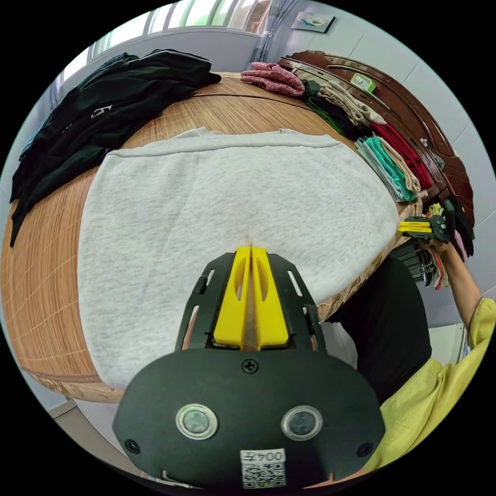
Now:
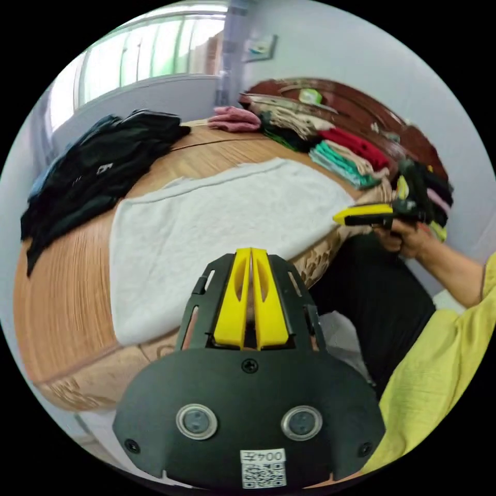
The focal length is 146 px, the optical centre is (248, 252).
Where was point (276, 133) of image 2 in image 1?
[321, 107]
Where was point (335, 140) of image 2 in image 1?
[388, 140]
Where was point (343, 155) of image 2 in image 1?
[394, 160]
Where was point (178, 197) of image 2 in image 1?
[194, 154]
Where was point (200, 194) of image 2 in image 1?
[228, 156]
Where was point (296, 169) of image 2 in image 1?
[349, 156]
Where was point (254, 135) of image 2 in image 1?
[295, 102]
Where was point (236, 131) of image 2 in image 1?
[275, 91]
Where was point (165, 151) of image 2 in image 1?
[185, 95]
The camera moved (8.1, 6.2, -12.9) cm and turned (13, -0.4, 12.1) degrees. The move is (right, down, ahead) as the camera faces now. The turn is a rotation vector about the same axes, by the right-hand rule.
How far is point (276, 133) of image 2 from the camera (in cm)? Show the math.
In image 1: (321, 107)
Lens distortion: too large to triangulate
Depth ≈ 101.2 cm
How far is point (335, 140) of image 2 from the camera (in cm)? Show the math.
In image 1: (388, 140)
Lens distortion: too large to triangulate
Depth ≈ 69.1 cm
